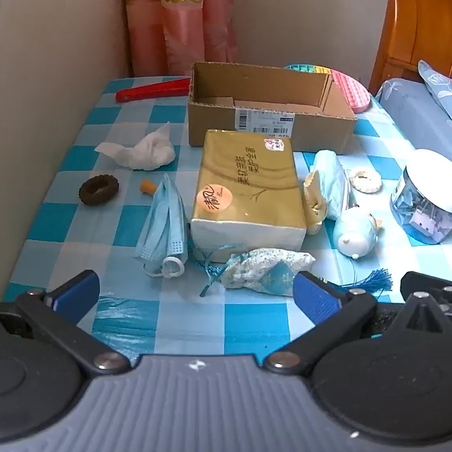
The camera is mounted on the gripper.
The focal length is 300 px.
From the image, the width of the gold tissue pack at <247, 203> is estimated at 9.2 cm.
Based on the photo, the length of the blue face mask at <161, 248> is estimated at 8.2 cm.
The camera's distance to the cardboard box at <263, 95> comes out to 45.8 cm.
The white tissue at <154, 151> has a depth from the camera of 35.0 cm.
